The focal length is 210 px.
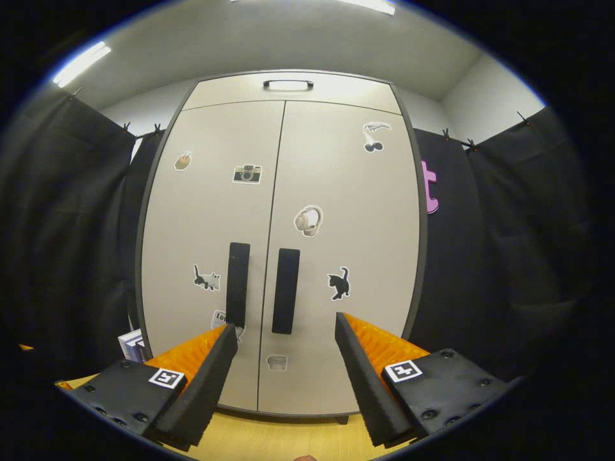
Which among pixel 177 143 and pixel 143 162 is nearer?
pixel 177 143

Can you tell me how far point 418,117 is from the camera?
1.393 metres

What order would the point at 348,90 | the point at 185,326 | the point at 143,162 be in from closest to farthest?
the point at 185,326 < the point at 348,90 < the point at 143,162

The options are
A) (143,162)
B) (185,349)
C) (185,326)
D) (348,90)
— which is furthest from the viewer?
(143,162)

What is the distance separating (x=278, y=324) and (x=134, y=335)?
0.490 m

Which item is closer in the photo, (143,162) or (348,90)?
(348,90)

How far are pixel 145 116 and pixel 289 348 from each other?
1.583 meters

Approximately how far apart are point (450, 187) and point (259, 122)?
1010 millimetres

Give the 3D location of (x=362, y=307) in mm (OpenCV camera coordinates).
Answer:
(97, 144, 315)

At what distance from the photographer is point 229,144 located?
1.132ft

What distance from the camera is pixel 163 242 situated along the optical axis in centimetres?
32.0

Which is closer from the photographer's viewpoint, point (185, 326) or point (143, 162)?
point (185, 326)

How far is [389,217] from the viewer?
0.333 metres

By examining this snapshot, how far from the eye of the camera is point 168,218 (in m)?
0.326

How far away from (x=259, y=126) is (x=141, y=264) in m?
0.399

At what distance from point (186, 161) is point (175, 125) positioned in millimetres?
152

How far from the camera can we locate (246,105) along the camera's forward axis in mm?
362

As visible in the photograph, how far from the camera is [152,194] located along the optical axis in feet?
1.083

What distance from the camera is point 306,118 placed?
357 mm

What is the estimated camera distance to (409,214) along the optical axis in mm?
334

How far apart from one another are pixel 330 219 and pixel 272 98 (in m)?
0.335

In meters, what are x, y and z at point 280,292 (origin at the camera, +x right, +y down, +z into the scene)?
(-0.038, 0.101, 0.282)

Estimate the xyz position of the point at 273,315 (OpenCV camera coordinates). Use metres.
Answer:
(-0.047, 0.143, 0.277)
